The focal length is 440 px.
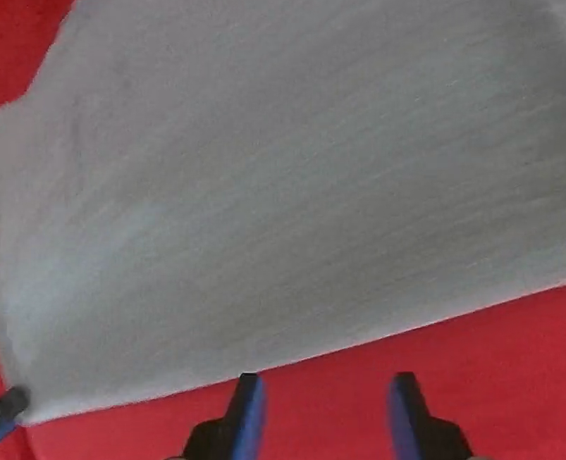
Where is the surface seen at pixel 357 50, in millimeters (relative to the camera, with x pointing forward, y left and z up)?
(155, -27, 69)

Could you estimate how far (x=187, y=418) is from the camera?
8.13 inches

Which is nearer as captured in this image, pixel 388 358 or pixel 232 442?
pixel 232 442

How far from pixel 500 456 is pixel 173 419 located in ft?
0.535

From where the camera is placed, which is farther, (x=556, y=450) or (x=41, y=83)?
(x=41, y=83)

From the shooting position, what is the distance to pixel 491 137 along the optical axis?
0.432ft

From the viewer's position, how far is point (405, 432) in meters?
0.088

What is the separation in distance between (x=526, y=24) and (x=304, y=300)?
13.4cm

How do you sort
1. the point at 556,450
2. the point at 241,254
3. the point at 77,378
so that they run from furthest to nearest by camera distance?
the point at 77,378 > the point at 241,254 > the point at 556,450

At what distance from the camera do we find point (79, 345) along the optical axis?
0.246 m

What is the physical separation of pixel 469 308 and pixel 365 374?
5.0 centimetres

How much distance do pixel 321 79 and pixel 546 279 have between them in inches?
4.36

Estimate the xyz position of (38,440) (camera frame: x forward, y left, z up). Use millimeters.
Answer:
(329, 239, -189)

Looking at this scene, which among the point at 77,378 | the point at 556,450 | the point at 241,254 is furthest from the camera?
the point at 77,378

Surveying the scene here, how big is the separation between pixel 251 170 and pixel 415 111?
2.74 inches

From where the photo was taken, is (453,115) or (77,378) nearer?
(453,115)

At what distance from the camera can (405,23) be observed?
14.6 centimetres

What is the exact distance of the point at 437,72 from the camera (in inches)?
5.53

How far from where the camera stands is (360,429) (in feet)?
0.531

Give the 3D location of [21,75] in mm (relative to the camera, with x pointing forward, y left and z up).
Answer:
(368, 270, 163)

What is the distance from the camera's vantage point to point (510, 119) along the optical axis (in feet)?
0.421

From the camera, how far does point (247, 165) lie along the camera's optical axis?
17.9cm

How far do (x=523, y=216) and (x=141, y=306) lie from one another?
18.0 cm
